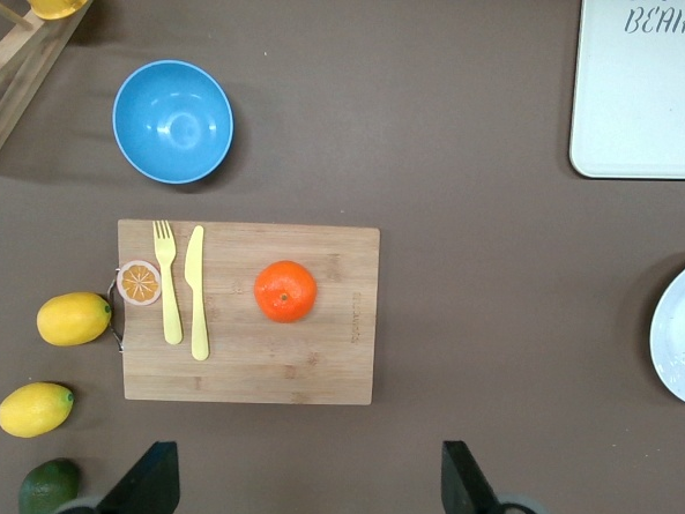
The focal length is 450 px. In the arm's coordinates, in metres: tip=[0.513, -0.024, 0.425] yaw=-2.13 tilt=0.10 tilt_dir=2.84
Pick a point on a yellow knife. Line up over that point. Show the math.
Yellow knife: pixel (193, 260)
Going straight down, the gripper lands at: (323, 271)
Error right in the picture ≈ -0.165 m
Error up in the picture ≈ 0.020 m
Picture right, in the arm's axes = (cos(yaw), sin(yaw)) = (cos(-2.13), sin(-2.13)) = (-0.531, -0.848)
Picture up, in the arm's axes = (-sin(yaw), cos(yaw)) = (0.848, -0.531)
Move = error right * picture right + error up * picture up = -0.165 * (-0.531, -0.848) + 0.020 * (0.848, -0.531) = (0.105, 0.129) m
Goal = tip + move = (0.513, -0.024) + (0.105, 0.129) = (0.618, 0.105) m
Length of the move = sqrt(0.105^2 + 0.129^2) = 0.166 m
Lined up before moving (within 0.02 m)? 0.166 >= 0.02, so no
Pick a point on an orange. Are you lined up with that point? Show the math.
Orange: pixel (285, 289)
Going straight down, the gripper lands at: (323, 271)
Error right in the picture ≈ -0.044 m
Error up in the picture ≈ -0.010 m
Picture right, in the arm's axes = (cos(yaw), sin(yaw)) = (cos(-2.13), sin(-2.13)) = (-0.531, -0.848)
Picture up, in the arm's axes = (-sin(yaw), cos(yaw)) = (0.848, -0.531)
Move = error right * picture right + error up * picture up = -0.044 * (-0.531, -0.848) + (-0.010) * (0.848, -0.531) = (0.015, 0.043) m
Goal = tip + move = (0.513, -0.024) + (0.015, 0.043) = (0.528, 0.019) m
Length of the move = sqrt(0.015^2 + 0.043^2) = 0.046 m
Lined up (within 0.02 m)? 0.046 >= 0.02, so no
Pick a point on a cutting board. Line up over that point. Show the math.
Cutting board: pixel (311, 360)
Going straight down, the gripper lands at: (323, 271)
Error right in the picture ≈ -0.020 m
Error up in the picture ≈ -0.119 m
Picture right, in the arm's axes = (cos(yaw), sin(yaw)) = (cos(-2.13), sin(-2.13)) = (-0.531, -0.848)
Picture up, in the arm's axes = (-sin(yaw), cos(yaw)) = (0.848, -0.531)
Move = error right * picture right + error up * picture up = -0.020 * (-0.531, -0.848) + (-0.119) * (0.848, -0.531) = (-0.090, 0.080) m
Goal = tip + move = (0.513, -0.024) + (-0.090, 0.080) = (0.423, 0.056) m
Length of the move = sqrt((-0.090)^2 + 0.080^2) = 0.120 m
Lined up before moving (within 0.02 m)? 0.120 >= 0.02, so no
